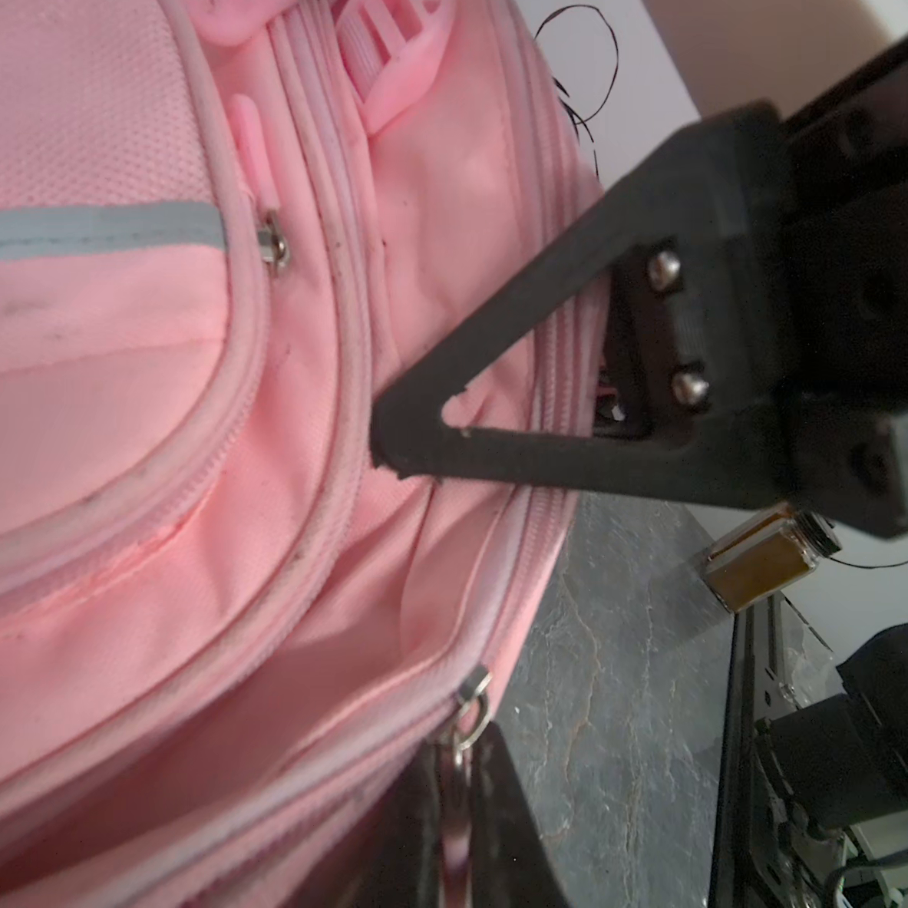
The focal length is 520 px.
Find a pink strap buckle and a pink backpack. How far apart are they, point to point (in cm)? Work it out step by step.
Pink strap buckle: at (393, 27), depth ≈ 12.7 cm
Pink backpack: at (107, 634), depth ≈ 7.6 cm
Difference across the image ≈ 12.9 cm
Depth difference = 12.7 - 7.6 = 5.1 cm
Distance = √(difference across the image² + depth difference²) = √(12.9² + 5.1²) = 13.9 cm
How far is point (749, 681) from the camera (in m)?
0.396
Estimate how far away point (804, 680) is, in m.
0.461
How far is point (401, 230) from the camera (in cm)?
12.9
